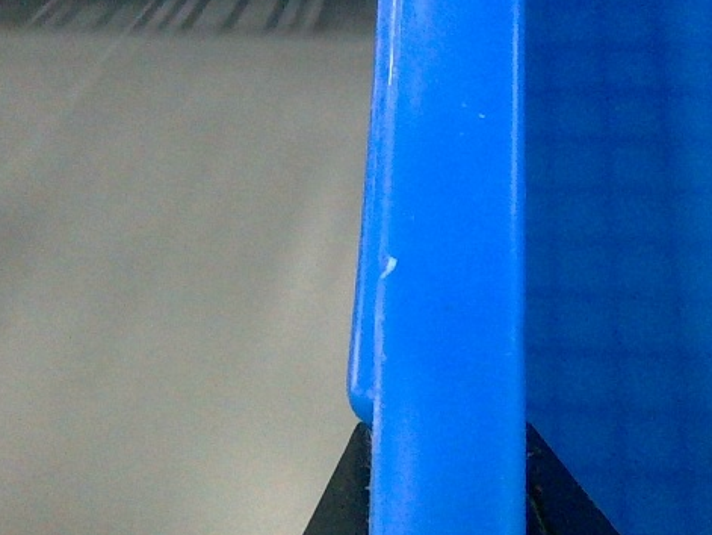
The range from the camera to the point at (670, 534) is 19.2 cm.
Judging by eye, the point at (581, 67) is 24.4 cm from the camera.
Seen from the camera, the point at (451, 5) lies at a depth of 7.5 cm.
